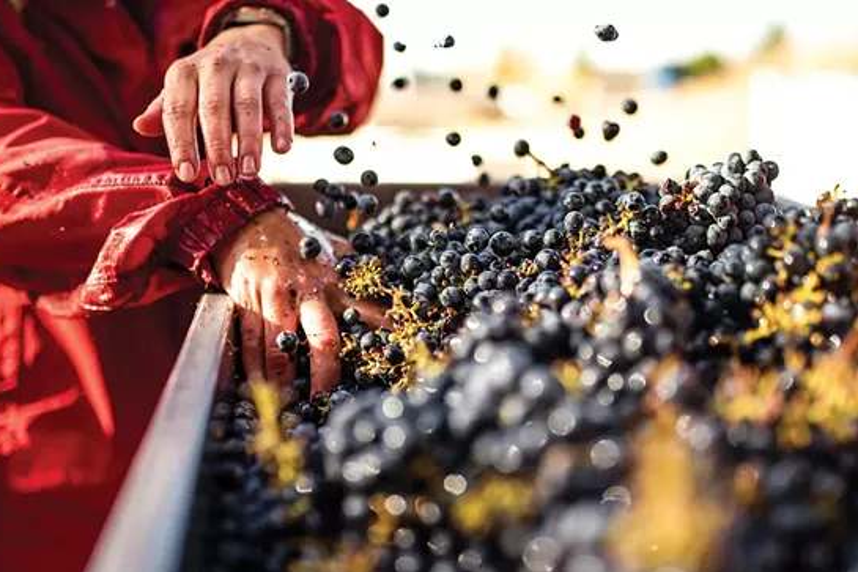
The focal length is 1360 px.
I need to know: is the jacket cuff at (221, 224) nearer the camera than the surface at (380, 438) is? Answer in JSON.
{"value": false}
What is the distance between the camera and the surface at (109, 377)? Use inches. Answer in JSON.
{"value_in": 53.3}
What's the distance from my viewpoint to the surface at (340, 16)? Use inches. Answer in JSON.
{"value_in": 56.5}
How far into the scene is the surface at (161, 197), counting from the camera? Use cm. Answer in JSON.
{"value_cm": 116.5}
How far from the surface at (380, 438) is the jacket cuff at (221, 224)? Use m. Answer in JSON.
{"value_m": 0.465}
